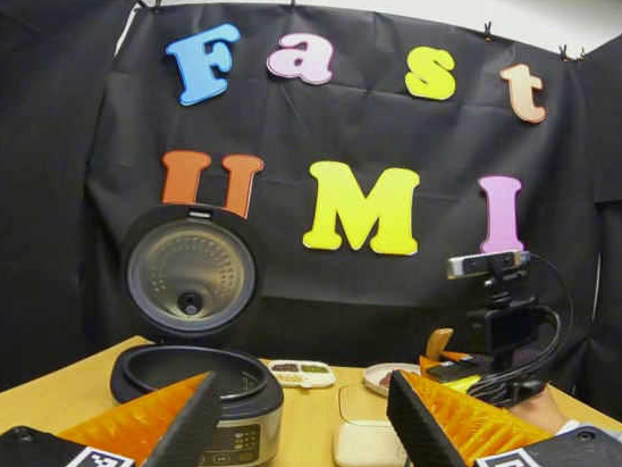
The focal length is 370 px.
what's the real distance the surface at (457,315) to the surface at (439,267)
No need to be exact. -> 19 cm.
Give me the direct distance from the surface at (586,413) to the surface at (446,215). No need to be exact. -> 78 cm.
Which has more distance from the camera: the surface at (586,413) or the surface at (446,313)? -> The surface at (446,313).
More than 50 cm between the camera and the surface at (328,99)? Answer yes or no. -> Yes.
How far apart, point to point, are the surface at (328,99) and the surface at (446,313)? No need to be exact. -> 87 cm.
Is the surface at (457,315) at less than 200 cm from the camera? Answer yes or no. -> Yes.
